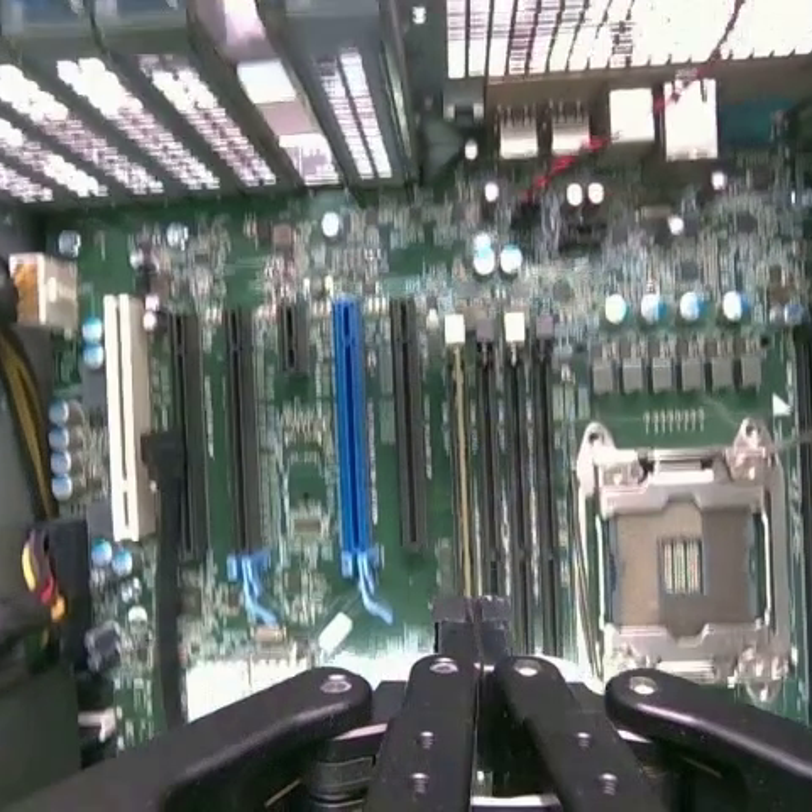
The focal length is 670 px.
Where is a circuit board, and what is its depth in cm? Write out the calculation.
Position in the image: (383, 376)
Opposite edges: (81, 447), (801, 416)
Size in pixels = √((801 − 81)² + (447 − 416)²) = 721 px
Actual size ≈ 26.7 cm
Distance from the camera = focal length × actual size ÷ size in pixels = 670 × 26.7 ÷ 721 = 24.8 cm
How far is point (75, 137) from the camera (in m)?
0.193
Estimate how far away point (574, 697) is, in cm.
10.1
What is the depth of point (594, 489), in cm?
23.9
